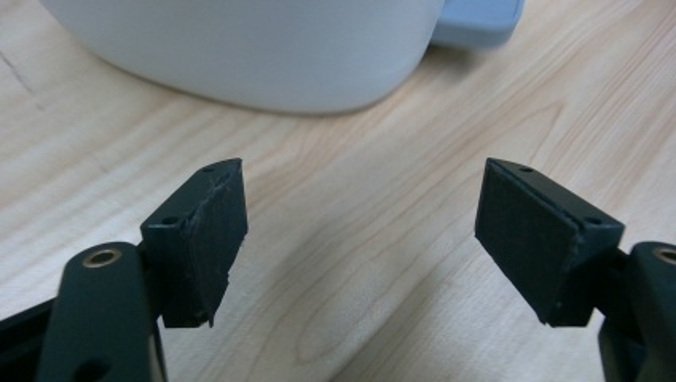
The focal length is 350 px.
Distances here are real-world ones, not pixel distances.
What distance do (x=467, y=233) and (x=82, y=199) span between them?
145 mm

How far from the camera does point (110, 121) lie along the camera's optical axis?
0.14 metres

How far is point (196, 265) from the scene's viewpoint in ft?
0.23

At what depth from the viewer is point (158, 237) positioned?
6.8 centimetres

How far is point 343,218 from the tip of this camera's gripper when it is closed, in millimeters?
21

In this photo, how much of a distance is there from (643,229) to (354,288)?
114 millimetres

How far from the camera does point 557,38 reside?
0.18 meters

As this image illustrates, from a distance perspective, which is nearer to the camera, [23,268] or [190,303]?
[190,303]

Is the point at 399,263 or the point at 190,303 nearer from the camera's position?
the point at 190,303

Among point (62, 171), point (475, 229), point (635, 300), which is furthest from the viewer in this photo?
point (62, 171)

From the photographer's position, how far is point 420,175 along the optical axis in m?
0.14

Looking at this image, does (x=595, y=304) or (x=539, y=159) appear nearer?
(x=595, y=304)

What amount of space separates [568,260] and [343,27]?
0.09 meters

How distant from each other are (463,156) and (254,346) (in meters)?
0.11

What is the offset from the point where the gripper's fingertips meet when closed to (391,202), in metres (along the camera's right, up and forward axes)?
(0.011, -0.003, 0.021)

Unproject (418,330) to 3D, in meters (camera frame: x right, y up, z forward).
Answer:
(0.026, -0.045, 0.112)

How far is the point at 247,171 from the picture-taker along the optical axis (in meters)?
0.14

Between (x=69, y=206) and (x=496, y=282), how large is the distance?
0.517 feet

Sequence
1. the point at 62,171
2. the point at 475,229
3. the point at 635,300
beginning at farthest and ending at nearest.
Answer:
the point at 62,171 > the point at 475,229 > the point at 635,300

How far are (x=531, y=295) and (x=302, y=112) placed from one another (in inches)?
4.16

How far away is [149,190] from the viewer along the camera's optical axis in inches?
5.18

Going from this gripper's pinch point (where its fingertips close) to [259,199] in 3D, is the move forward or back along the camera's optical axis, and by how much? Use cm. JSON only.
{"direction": "forward", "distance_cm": 2.0}

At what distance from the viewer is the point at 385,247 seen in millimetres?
125

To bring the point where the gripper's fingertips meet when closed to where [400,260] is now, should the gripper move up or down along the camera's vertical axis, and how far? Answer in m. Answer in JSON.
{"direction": "down", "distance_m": 0.023}

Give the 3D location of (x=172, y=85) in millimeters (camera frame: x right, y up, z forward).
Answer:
(-70, 45, 147)

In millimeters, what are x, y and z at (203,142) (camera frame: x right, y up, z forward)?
(-56, 20, 142)

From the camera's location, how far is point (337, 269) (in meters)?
0.12
